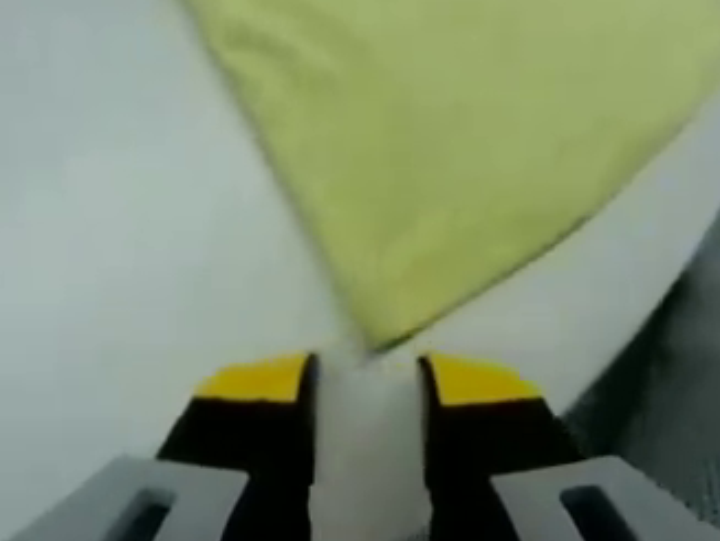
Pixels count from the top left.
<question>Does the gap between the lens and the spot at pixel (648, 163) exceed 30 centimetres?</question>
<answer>No</answer>
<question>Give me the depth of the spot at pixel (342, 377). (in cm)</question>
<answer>About 13.3 centimetres</answer>
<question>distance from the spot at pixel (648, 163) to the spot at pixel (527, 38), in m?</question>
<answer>About 0.079 metres</answer>
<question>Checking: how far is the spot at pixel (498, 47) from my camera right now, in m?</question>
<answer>About 0.171 metres</answer>
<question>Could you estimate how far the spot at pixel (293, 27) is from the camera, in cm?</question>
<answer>About 15.4 centimetres</answer>
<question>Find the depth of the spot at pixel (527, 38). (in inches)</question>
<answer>About 6.9 inches</answer>
